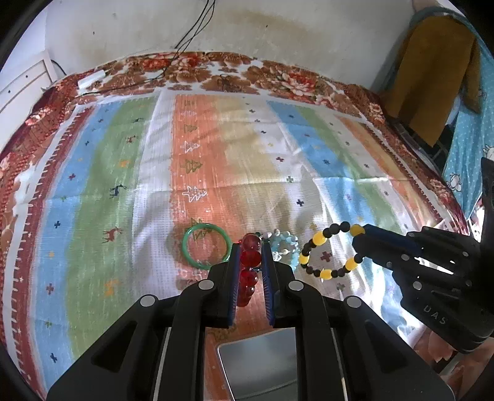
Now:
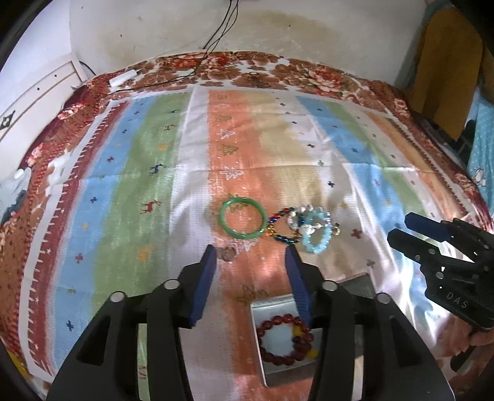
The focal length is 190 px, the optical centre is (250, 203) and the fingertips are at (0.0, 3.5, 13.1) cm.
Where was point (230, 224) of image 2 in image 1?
[193, 254]
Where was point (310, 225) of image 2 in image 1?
[277, 251]
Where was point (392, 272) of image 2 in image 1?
[362, 293]
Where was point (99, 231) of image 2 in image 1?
[65, 261]
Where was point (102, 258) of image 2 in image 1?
[72, 290]
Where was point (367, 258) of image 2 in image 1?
[337, 282]
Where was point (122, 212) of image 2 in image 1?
[85, 240]
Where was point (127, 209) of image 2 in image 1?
[89, 237]
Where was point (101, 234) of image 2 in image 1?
[67, 264]
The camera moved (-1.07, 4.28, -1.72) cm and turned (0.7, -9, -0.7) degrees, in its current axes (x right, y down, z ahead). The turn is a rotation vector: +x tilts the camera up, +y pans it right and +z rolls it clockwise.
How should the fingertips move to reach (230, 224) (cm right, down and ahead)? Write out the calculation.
Same point in image 1: (193, 254)
Lens distortion: too large to triangulate
Depth: about 27.8 cm
Right of the camera = (x - centre x) * depth / focal length = (230 - 250) * 27.8 / 190 = -2.9 cm
Down from the camera = (y - centre y) * depth / focal length = (224 - 203) * 27.8 / 190 = 3.1 cm
Offset = (right, down, depth) - fingertips = (-2.9, 3.1, 27.8) - (0.0, 3.5, 13.1) = (-2.9, -0.4, 14.7) cm
Between the fingers? no
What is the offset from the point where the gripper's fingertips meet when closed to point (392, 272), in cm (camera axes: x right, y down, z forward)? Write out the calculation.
Same point in image 1: (362, 293)
Lens distortion: too large to triangulate
Depth: about 23.2 cm
Right of the camera: about 23.3 cm
Down from the camera: about 11.3 cm
Offset = (right, down, depth) - fingertips = (23.3, 11.3, 23.2) - (0.0, 3.5, 13.1) = (23.3, 7.8, 10.1) cm
Between the fingers? no
